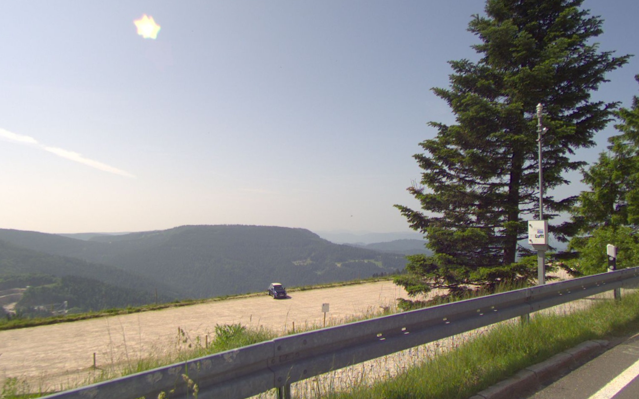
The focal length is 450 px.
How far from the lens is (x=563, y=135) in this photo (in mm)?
15573

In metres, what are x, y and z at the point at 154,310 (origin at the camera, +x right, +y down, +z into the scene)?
(-17.41, 11.30, 45.75)

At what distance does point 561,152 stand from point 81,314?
43257mm

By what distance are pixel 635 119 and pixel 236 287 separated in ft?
138

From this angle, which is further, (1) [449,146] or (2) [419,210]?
(1) [449,146]

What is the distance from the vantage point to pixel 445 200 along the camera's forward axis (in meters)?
15.8

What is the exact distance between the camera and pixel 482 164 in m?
14.8

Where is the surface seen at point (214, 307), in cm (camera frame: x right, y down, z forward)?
(-1140, 1130, 4761)

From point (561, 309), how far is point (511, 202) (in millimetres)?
7051

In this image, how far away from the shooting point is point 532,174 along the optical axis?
1434 centimetres

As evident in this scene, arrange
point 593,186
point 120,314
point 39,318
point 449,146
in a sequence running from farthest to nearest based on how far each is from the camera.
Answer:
point 120,314 → point 39,318 → point 593,186 → point 449,146

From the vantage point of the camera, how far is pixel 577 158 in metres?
15.8

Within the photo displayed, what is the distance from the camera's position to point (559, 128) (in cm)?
1340

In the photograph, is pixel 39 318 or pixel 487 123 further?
pixel 39 318

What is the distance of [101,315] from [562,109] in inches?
1696

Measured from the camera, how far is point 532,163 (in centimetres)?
1561

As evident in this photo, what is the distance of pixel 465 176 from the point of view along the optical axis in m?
16.9

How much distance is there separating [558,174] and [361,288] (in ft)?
148

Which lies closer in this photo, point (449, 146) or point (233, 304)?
point (449, 146)

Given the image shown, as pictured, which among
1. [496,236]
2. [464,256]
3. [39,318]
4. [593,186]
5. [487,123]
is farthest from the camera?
[39,318]

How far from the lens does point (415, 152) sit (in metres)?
15.7

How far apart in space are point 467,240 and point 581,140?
495 centimetres

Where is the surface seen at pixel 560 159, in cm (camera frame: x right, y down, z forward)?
(795, -125, 1538)
